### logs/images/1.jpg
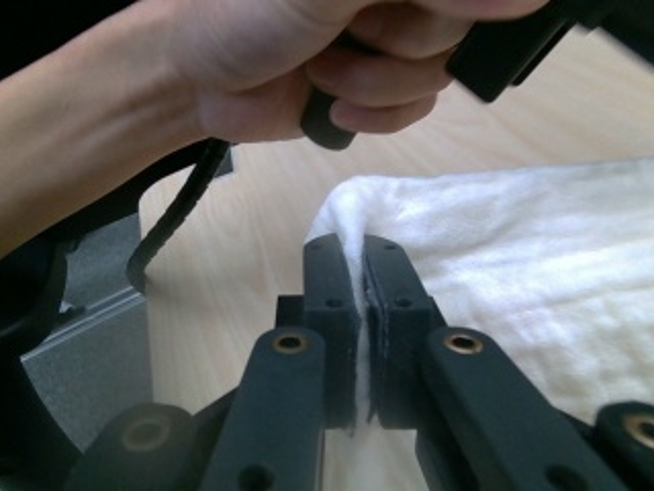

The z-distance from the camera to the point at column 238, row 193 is 33.1 cm.
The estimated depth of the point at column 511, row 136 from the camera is 29.3 cm.
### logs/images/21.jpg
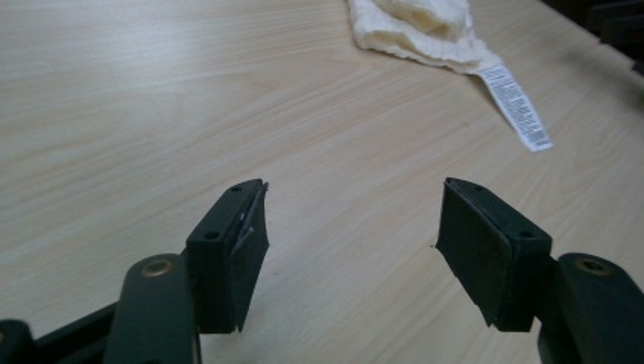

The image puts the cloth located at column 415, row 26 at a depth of 29.8 cm.
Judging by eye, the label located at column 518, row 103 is 29.6 cm from the camera.
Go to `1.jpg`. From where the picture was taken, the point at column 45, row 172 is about 17.8 cm away.
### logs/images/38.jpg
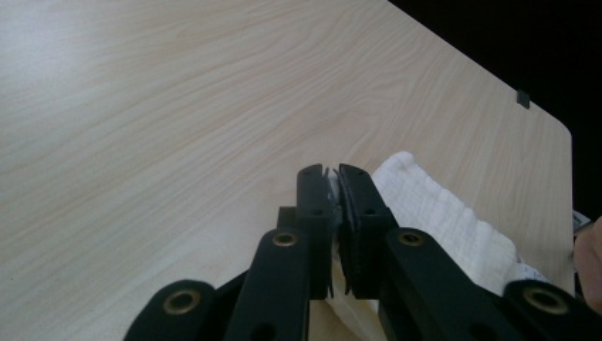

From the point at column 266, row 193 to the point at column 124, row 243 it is 9.2 cm.
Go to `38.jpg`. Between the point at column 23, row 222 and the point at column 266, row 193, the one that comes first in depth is the point at column 23, row 222.
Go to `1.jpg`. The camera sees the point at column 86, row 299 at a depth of 133.1 cm.
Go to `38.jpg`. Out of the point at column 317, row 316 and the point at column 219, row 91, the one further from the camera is the point at column 219, row 91.
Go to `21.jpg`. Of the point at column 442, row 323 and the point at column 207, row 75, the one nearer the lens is the point at column 442, row 323.
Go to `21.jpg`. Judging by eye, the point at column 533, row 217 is 21.6 cm from the camera.
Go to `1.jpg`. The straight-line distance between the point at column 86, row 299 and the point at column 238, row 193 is 122.1 cm.
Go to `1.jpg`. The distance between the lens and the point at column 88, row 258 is 148.2 cm.
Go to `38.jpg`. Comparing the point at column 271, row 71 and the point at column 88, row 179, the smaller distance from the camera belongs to the point at column 88, row 179.
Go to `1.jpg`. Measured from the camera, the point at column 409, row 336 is 7.9 cm away.
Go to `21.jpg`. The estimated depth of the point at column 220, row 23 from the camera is 23.8 cm.
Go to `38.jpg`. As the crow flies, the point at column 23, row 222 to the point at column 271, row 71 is 22.2 cm.
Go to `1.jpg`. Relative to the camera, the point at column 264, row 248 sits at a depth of 28.1 cm.
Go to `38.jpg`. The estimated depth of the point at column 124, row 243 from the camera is 17.1 cm.
